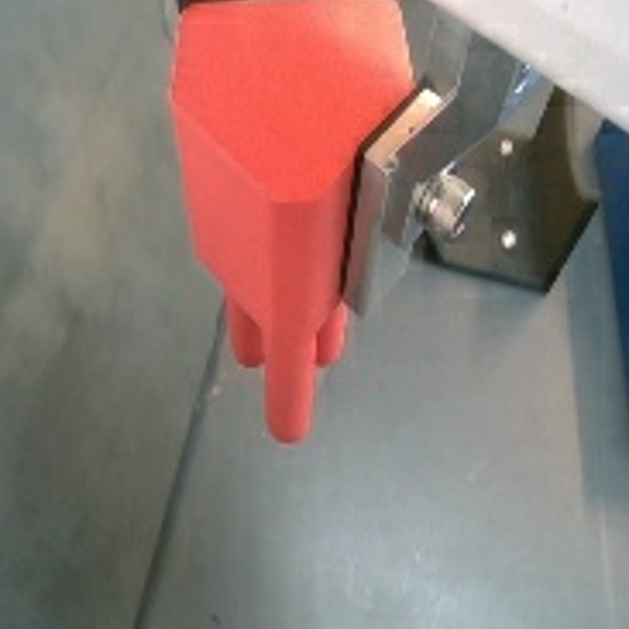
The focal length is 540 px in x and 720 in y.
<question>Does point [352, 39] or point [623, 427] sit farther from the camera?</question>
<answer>Point [623, 427].</answer>
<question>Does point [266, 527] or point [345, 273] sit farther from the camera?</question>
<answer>Point [266, 527].</answer>
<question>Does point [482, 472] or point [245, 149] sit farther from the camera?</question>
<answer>Point [482, 472].</answer>
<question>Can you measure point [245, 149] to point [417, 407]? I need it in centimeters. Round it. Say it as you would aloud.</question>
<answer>Twenty-seven centimetres.</answer>
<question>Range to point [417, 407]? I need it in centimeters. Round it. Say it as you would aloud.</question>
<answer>Thirty-five centimetres.</answer>
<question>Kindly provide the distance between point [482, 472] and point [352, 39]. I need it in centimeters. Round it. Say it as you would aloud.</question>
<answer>Twenty-seven centimetres.</answer>
